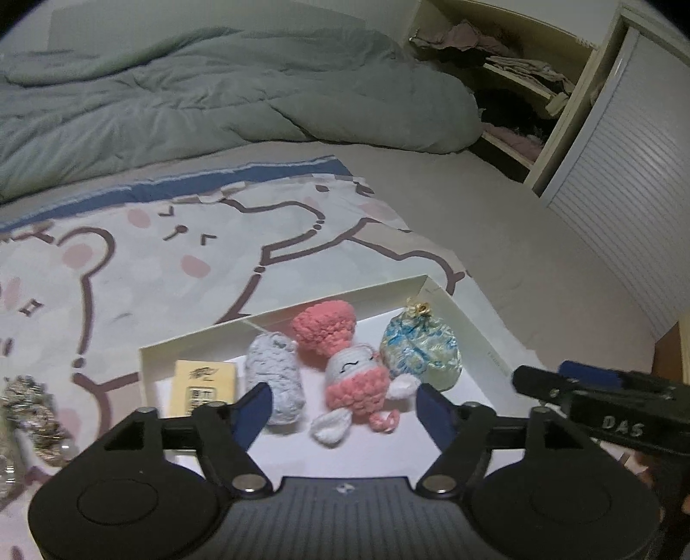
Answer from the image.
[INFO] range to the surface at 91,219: 336 millimetres
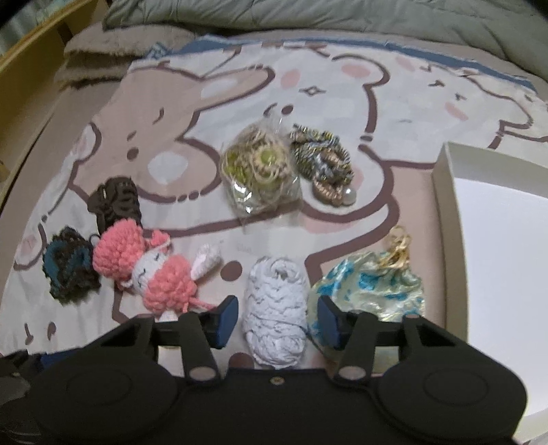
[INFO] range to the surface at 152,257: 196 millimetres
